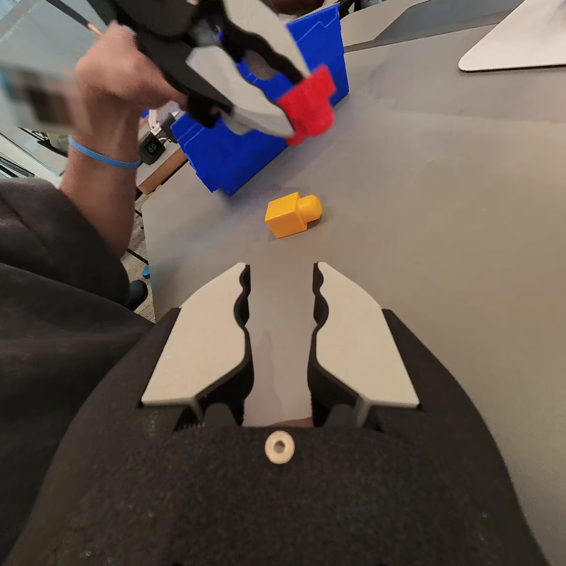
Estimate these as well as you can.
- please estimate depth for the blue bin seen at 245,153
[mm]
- 377mm
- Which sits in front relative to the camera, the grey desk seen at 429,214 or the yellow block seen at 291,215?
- the grey desk
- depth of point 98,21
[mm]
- 3158mm
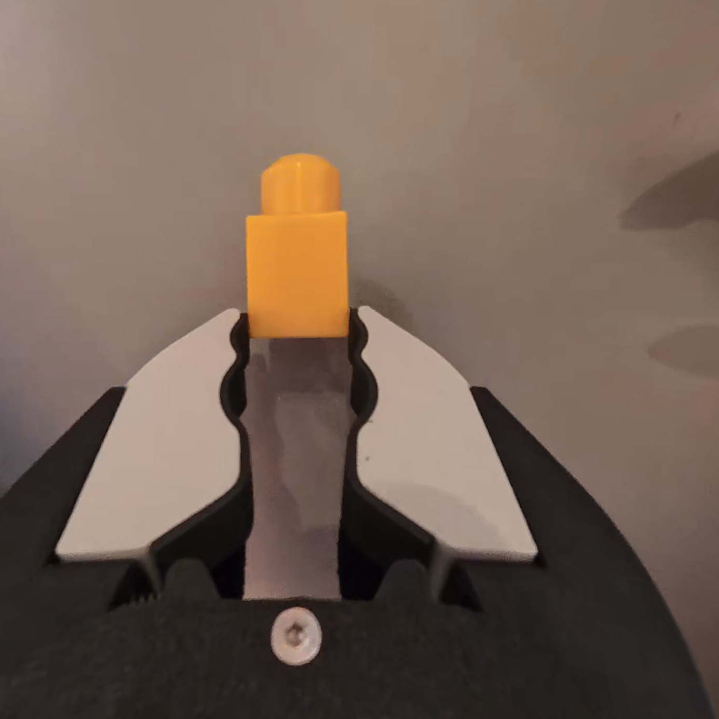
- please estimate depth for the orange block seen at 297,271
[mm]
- 125mm
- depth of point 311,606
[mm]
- 53mm
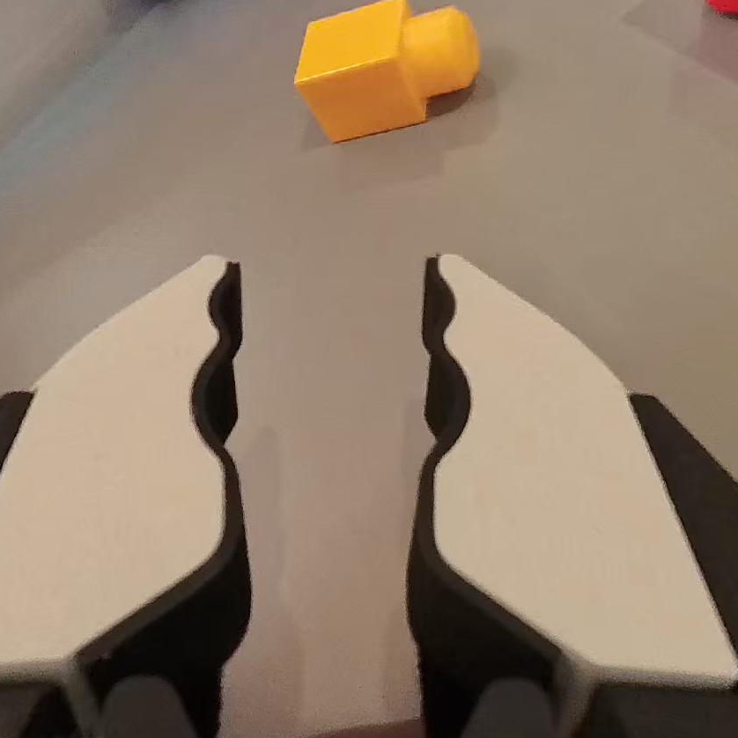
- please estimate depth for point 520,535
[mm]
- 76mm
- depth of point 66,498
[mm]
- 77mm
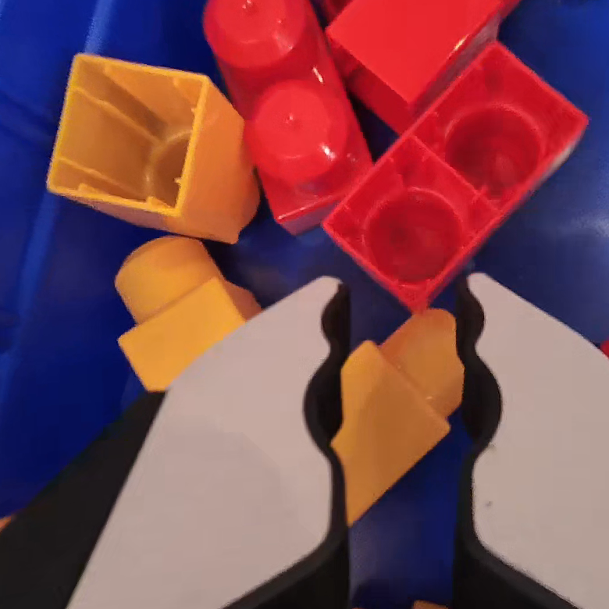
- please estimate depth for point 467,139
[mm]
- 148mm
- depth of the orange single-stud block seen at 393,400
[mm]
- 156mm
